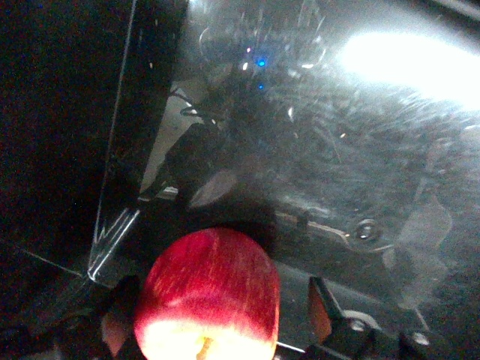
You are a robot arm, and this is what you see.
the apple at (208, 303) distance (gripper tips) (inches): 2
